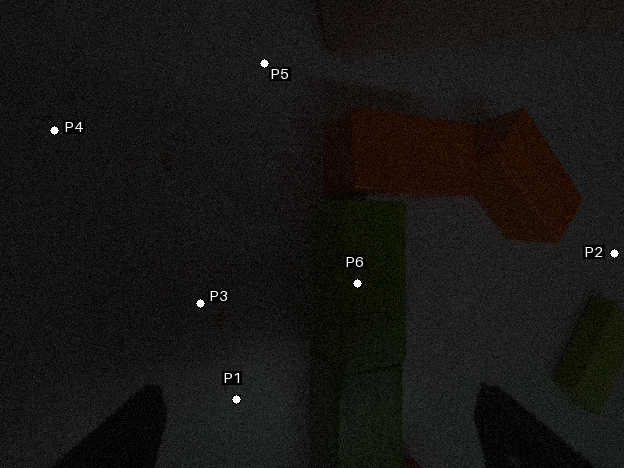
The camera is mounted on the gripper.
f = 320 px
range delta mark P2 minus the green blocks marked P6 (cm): 10.0
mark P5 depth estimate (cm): 13.4
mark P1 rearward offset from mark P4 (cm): 2.6
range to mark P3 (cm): 13.1
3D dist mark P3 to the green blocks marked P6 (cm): 6.3
